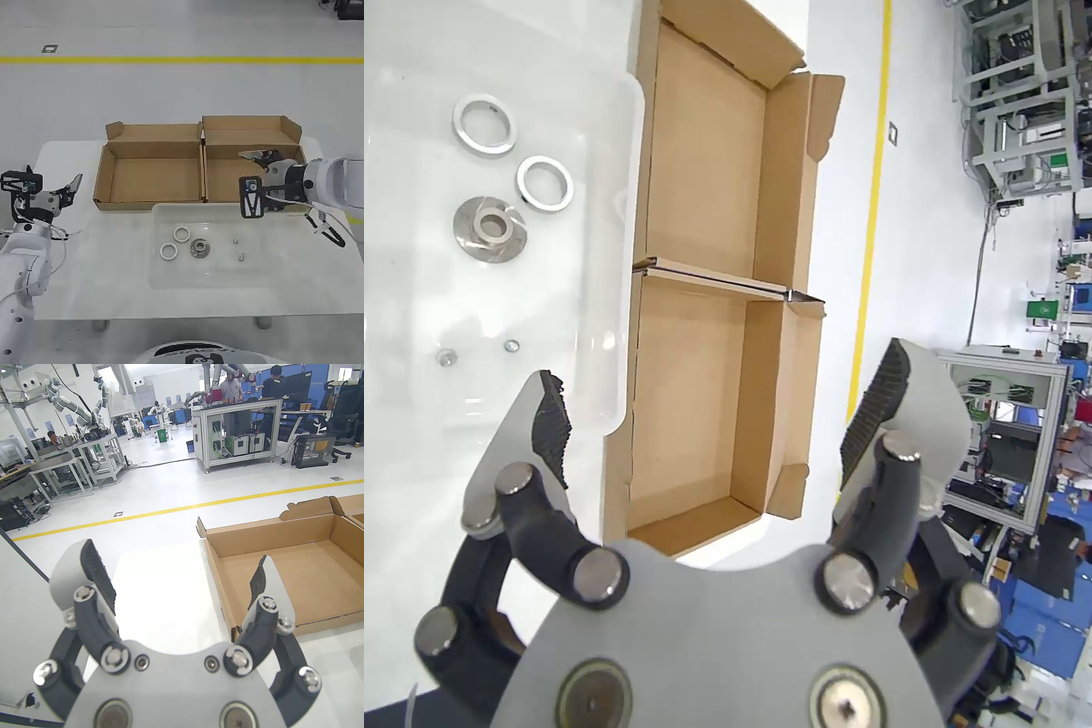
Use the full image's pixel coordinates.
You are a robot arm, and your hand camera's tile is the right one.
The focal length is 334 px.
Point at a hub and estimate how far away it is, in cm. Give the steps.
Pixel: (490, 229)
Edges: (490, 196), (490, 263)
Apparent span = 263 − 196 = 67 px
Physical span ≈ 5.8 cm
Distance = focal length × physical span / apparent span = 334 × 5.8 / 67 = 28.9 cm
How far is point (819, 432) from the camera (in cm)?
189.6
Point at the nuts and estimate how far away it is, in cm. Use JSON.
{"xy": [444, 356], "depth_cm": 28.4}
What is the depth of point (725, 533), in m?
0.431
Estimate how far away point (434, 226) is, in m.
0.268
